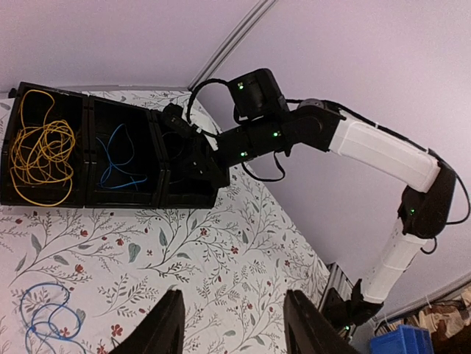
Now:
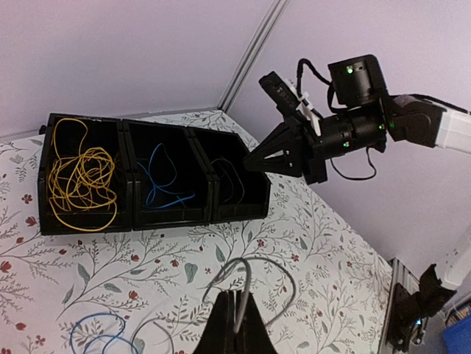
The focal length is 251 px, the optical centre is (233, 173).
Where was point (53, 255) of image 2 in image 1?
[9, 224]
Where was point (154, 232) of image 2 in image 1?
[104, 210]
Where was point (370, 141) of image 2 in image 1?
moved
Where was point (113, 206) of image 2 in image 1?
[69, 183]
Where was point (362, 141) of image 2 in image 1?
moved
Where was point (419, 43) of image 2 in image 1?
[399, 67]
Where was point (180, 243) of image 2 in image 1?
[127, 223]
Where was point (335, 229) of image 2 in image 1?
[279, 227]
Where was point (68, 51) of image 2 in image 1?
[48, 19]
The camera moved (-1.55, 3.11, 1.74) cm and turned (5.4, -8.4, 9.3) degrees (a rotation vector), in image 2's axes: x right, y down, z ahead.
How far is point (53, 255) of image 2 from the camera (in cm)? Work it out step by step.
Match in image 1: (9, 224)
Lens distortion: too large to triangulate
Depth ≈ 24.3 cm
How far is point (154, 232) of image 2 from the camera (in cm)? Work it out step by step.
Match in image 1: (104, 210)
Lens distortion: too large to triangulate
Depth ≈ 34.7 cm
